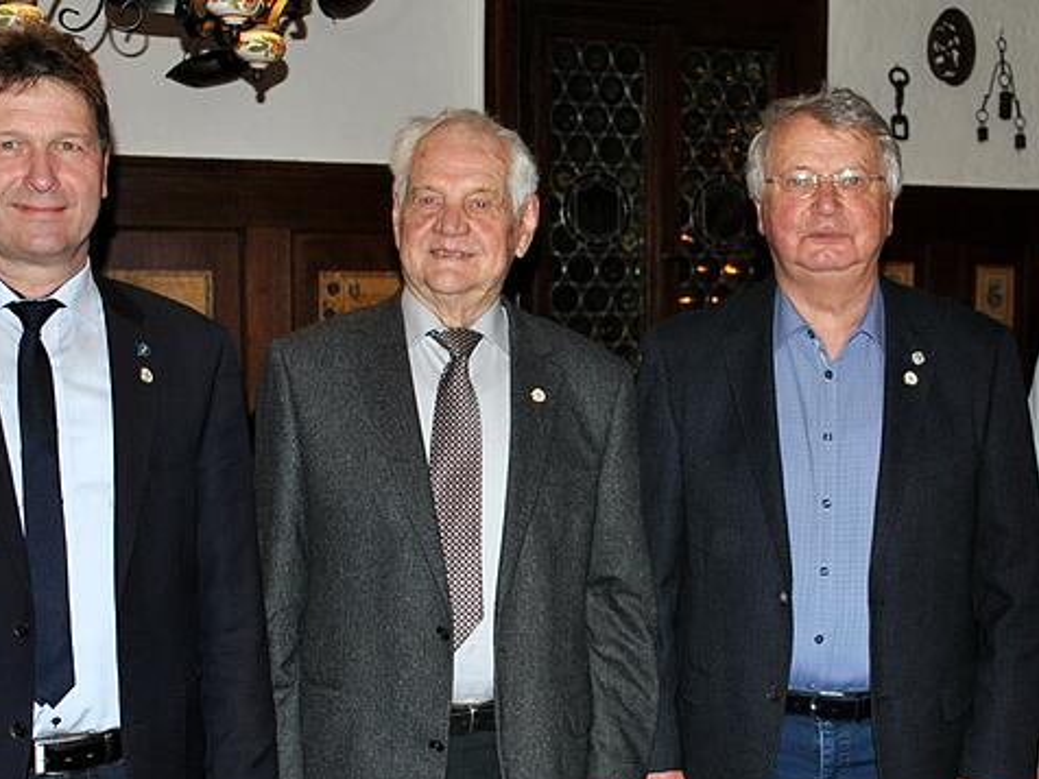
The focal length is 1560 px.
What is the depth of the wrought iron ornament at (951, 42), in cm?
694.5
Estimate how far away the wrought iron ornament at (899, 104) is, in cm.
686.5
